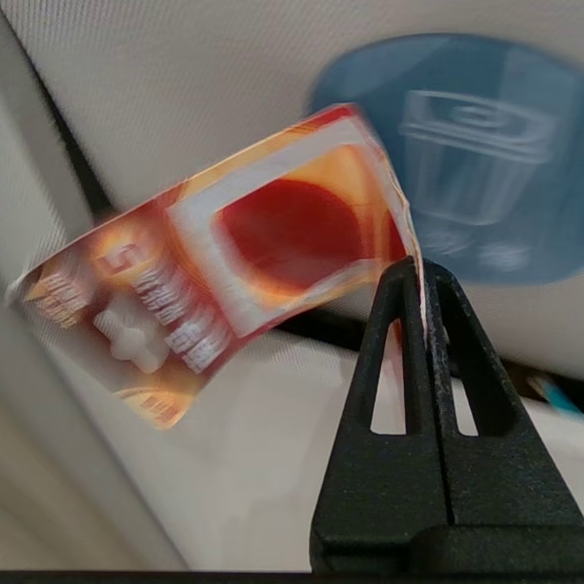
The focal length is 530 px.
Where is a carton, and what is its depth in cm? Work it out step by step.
Position in the image: (217, 259)
Edges: (171, 187), (260, 334)
Size in the image = sqrt((260 - 171)**2 + (334 - 187)**2) = 172 px
Real size ~ 5.7 cm
Distance from the camera = focal length * real size / size in the image = 530 * 5.7 / 172 = 17.6 cm
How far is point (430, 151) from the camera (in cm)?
14.0
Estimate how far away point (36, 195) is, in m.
0.185
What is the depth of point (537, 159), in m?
0.137
